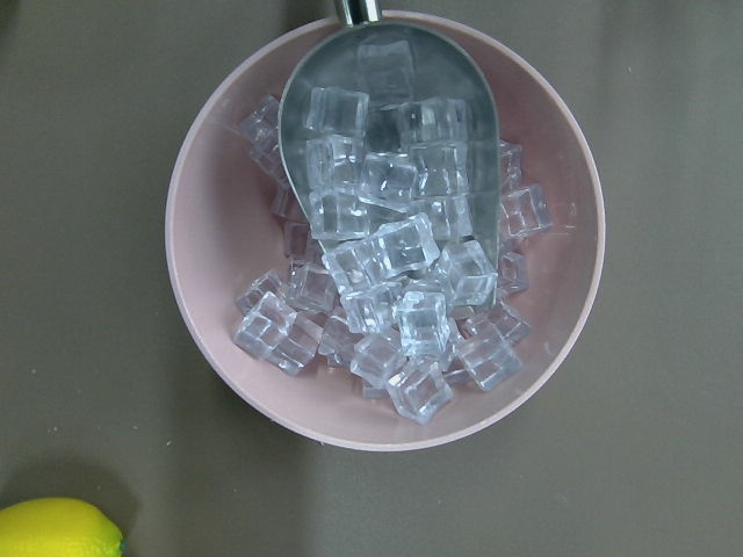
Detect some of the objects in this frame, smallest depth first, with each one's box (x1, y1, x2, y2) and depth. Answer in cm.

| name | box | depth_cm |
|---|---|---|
| clear ice cube | [356, 39, 414, 104] | 24.5 |
| clear ice cube | [369, 214, 440, 278] | 24.8 |
| clear ice cube | [305, 87, 369, 138] | 24.8 |
| clear ice cube | [397, 97, 469, 149] | 25.1 |
| clear ice cube | [437, 240, 497, 305] | 25.1 |
| clear ice cube | [356, 153, 418, 212] | 25.2 |
| clear ice cube | [305, 135, 365, 190] | 25.2 |
| clear ice cube | [410, 142, 469, 197] | 25.3 |
| clear ice cube | [309, 189, 370, 240] | 25.4 |
| clear ice cube | [396, 291, 450, 356] | 25.5 |
| clear ice cube | [410, 195, 473, 241] | 25.5 |
| clear ice cube | [340, 282, 402, 333] | 25.7 |
| clear ice cube | [349, 328, 406, 388] | 26.7 |
| clear ice cube | [385, 359, 453, 424] | 26.9 |
| pink bowl | [166, 12, 605, 450] | 28.3 |
| clear ice cube | [286, 262, 337, 313] | 28.8 |
| clear ice cube | [500, 185, 551, 240] | 28.8 |
| yellow lemon | [0, 498, 123, 557] | 29.5 |
| clear ice cube | [236, 269, 284, 316] | 29.6 |
| clear ice cube | [497, 251, 529, 296] | 29.9 |

